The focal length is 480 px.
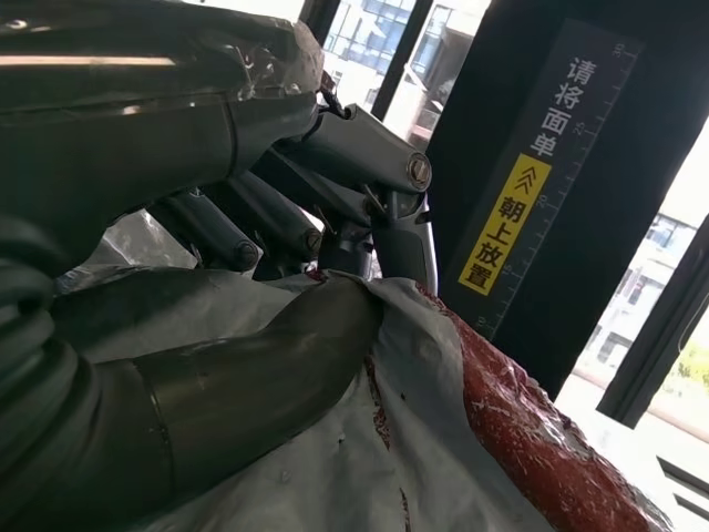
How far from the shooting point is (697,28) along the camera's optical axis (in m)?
0.25

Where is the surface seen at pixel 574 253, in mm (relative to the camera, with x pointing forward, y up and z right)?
(279, 8, 132)

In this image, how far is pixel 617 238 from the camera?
0.886ft

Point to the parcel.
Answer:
(400, 444)

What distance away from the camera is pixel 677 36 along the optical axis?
9.92 inches

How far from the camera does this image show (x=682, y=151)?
255mm

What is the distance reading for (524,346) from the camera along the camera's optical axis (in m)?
0.29

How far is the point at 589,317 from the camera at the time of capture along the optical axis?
278 mm

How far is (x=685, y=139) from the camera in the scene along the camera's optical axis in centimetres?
25.4

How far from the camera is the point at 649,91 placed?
10.19 inches
